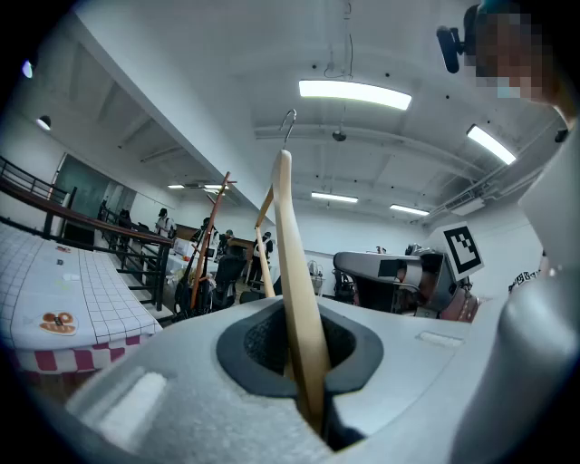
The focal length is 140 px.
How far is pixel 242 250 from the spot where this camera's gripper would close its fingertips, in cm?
159.8

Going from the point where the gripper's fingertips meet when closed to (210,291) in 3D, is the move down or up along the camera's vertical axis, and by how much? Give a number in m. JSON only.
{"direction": "down", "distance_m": 0.468}

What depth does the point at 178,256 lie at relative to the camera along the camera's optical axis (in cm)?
167.8

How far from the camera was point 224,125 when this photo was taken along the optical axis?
163.5 cm

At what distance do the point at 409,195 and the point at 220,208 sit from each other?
6.206 m

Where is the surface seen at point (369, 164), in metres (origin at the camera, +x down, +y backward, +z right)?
(-1.374, -2.502, 1.674)

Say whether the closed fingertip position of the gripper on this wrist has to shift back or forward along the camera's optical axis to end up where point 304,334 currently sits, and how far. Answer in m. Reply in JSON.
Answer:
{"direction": "back", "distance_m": 0.044}

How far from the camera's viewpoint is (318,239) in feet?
13.971

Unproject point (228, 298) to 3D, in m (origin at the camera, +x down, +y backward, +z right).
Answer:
(0.854, -1.484, -0.754)

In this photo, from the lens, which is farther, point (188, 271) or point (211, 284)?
point (211, 284)

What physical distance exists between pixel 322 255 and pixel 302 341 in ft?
13.965

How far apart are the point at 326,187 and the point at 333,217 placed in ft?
3.607

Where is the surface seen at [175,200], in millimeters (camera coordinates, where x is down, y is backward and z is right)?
(-1292, -5060, -5225)

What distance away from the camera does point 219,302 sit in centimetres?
141.7

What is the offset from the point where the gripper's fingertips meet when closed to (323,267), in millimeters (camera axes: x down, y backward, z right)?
(1144, -3948, 1002)

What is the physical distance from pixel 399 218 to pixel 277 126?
14.739 ft

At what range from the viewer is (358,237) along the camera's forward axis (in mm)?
4049

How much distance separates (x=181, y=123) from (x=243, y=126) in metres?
1.200

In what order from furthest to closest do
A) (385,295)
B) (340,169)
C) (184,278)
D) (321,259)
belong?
(321,259) → (340,169) → (184,278) → (385,295)

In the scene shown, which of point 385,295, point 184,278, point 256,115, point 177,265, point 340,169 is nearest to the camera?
point 385,295

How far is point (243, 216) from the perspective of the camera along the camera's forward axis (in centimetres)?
470.6

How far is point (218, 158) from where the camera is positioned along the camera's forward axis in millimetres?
1743

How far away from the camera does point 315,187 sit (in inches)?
143.52

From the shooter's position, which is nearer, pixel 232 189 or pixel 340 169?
pixel 232 189

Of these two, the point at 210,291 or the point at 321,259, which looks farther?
the point at 321,259

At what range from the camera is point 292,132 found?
87.10 inches

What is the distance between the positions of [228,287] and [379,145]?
3156 millimetres
